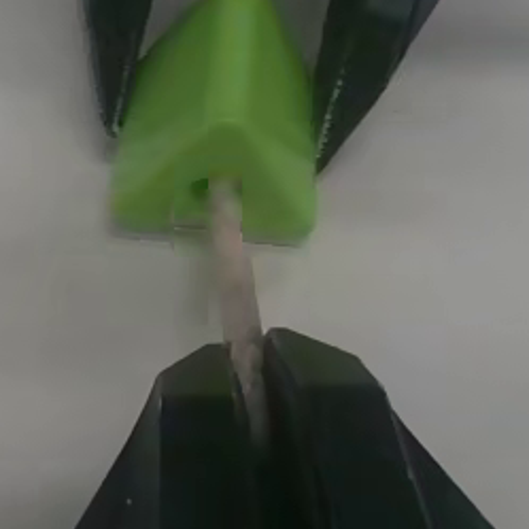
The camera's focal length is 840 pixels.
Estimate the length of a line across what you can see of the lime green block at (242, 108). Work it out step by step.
Actual size ≈ 2.9 cm
Edge pixels: (126, 108), (311, 108)
Apparent size = 311 − 126 = 185 px
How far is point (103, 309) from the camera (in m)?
0.131
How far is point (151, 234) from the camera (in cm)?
13.5
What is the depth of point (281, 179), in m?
0.122
